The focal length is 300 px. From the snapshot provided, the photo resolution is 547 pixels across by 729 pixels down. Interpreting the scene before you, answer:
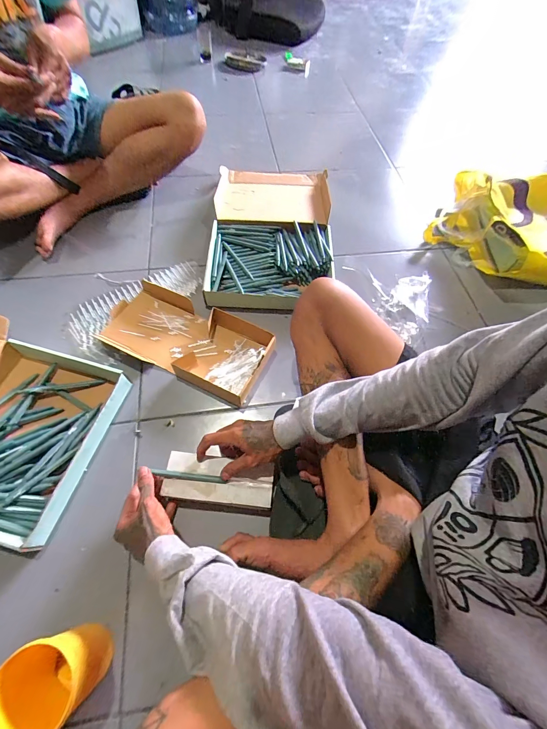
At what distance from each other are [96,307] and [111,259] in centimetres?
19.0

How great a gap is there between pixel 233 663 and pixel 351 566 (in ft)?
0.538

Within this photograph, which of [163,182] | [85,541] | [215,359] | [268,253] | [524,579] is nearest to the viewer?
[524,579]

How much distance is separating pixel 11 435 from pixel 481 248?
43.81 inches

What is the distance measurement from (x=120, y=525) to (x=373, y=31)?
239.0 centimetres

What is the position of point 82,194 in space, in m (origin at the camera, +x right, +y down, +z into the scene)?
(-0.486, -0.433, 0.773)

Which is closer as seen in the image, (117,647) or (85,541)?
(117,647)

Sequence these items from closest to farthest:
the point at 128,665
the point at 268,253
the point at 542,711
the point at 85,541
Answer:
the point at 542,711, the point at 128,665, the point at 85,541, the point at 268,253

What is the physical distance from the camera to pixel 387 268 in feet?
2.660

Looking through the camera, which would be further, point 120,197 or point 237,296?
point 120,197

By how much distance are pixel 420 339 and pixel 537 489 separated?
1.499 ft

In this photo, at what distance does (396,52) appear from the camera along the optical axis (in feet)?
4.875

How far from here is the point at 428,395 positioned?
39.3cm

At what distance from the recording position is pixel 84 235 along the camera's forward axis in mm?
777

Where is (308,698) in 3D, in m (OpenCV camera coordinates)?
(0.023, 0.218, 0.198)

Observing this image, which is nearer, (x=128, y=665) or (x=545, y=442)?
(x=545, y=442)

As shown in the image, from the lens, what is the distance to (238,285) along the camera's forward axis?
71.9 centimetres

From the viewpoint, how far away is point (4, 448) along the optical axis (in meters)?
0.525

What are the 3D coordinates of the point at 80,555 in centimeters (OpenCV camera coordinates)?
(-30.6, 30.3, 48.2)

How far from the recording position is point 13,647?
0.425 metres

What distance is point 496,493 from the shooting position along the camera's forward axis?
30.3 cm

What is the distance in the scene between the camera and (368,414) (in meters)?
0.424

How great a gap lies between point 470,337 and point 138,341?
0.608 metres
